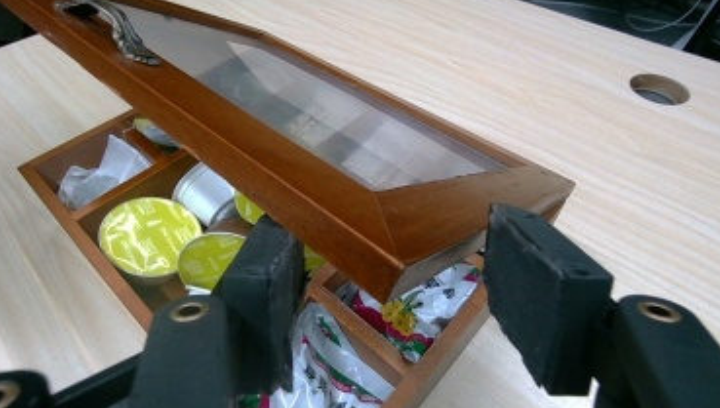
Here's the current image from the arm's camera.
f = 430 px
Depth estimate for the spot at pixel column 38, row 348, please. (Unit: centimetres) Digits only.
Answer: 23.3
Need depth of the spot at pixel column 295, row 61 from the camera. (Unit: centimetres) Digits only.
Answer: 31.3
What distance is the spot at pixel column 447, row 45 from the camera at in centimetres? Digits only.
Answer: 44.1
